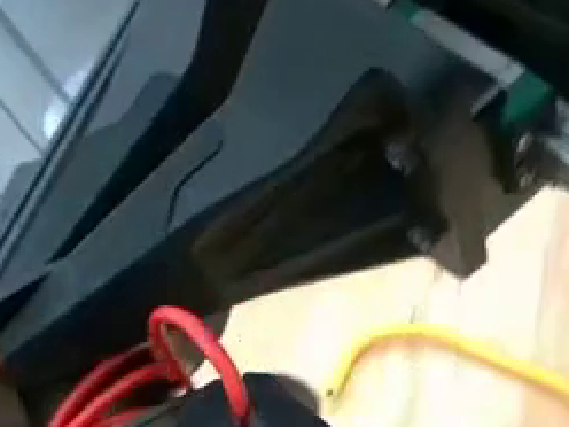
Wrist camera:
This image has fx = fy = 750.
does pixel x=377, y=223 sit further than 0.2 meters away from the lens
No.

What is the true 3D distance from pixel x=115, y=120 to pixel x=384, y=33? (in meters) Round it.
0.05

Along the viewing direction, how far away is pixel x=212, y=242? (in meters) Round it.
0.11

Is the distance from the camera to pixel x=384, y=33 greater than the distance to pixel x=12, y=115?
No.

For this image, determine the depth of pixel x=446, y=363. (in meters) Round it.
0.28

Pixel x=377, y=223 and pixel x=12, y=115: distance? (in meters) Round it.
2.22

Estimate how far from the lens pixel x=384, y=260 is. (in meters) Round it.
0.13

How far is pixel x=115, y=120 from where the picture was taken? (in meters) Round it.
0.12

